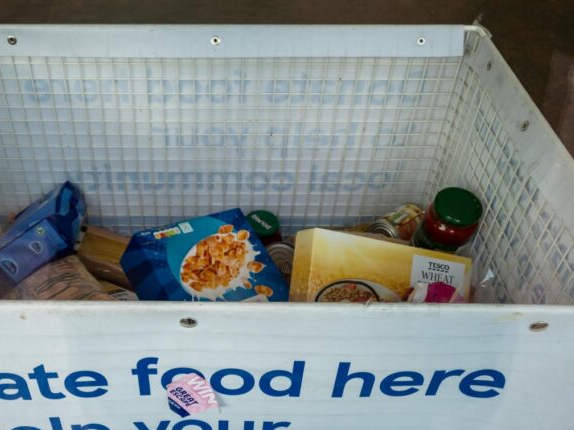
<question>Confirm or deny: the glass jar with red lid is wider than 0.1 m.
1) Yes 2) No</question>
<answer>2</answer>
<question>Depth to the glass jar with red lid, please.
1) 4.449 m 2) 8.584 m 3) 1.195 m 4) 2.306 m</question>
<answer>3</answer>
